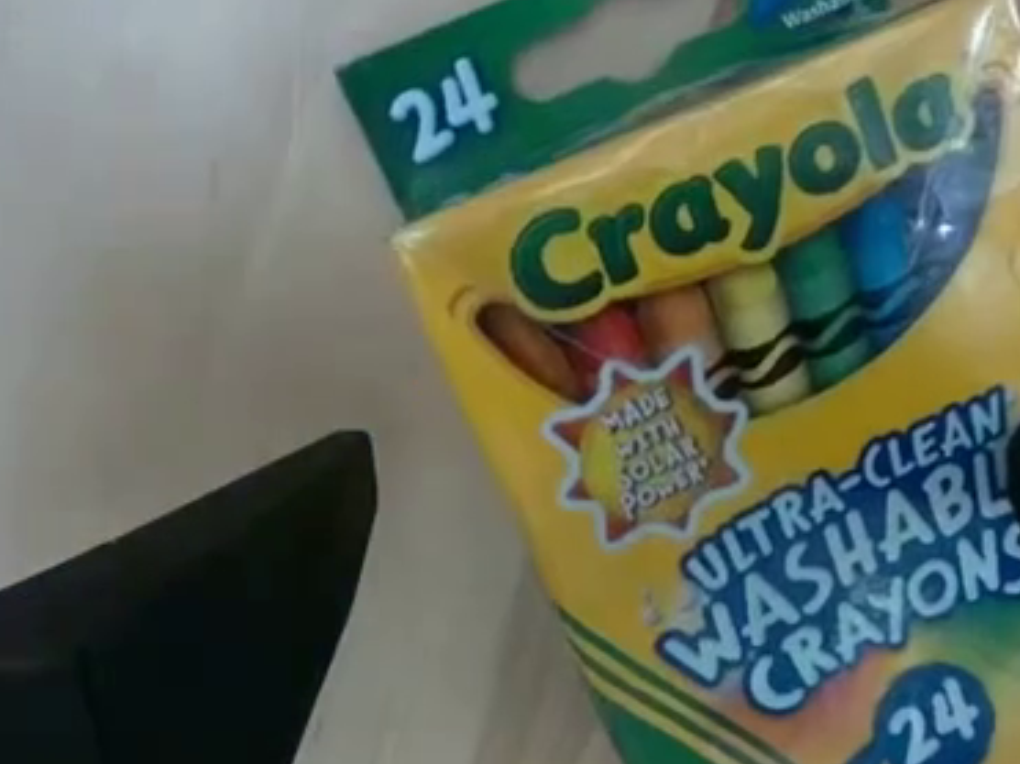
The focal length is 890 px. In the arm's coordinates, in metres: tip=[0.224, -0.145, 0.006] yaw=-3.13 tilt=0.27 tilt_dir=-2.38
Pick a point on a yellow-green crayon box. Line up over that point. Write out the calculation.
Yellow-green crayon box: at (765, 383)
Spot straight below the gripper: (690, 467)
Gap right in the picture ≈ 0.003 m
Gap up in the picture ≈ 0.015 m
Picture right, in the arm's axes = (cos(yaw), sin(yaw)) = (cos(-3.13), sin(-3.13)) = (-1.000, -0.012)
Picture up, in the arm's axes = (-sin(yaw), cos(yaw)) = (0.012, -1.000)
Move = gap right × picture right + gap up × picture up = 0.003 × (-1.000, -0.012) + 0.015 × (0.012, -1.000) = (-0.003, -0.015) m
New position = tip + move = (0.224, -0.145) + (-0.003, -0.015) = (0.221, -0.160) m
Length of the move = √((-0.003)² + (-0.015)²) = 0.015 m
Already lined up (within 0.02 m)? 0.015 < 0.02, so yes
